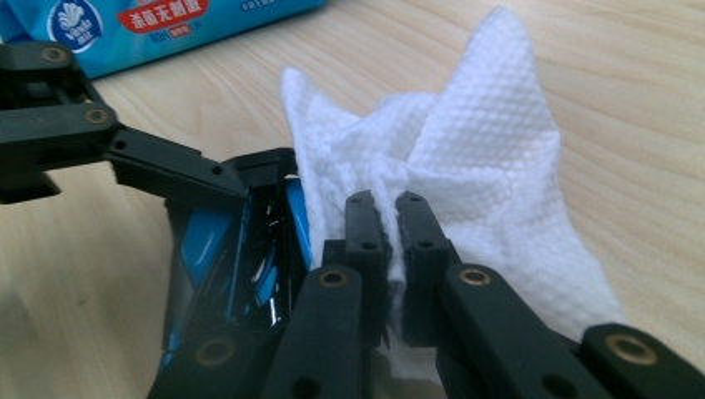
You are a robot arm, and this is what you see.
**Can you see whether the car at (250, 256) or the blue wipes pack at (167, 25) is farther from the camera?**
blue wipes pack

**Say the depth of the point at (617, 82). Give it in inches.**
5.6

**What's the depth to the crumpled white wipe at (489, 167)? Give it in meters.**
0.101

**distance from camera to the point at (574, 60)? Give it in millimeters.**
153

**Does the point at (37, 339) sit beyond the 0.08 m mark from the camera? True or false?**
True.

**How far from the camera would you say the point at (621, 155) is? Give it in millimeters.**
129

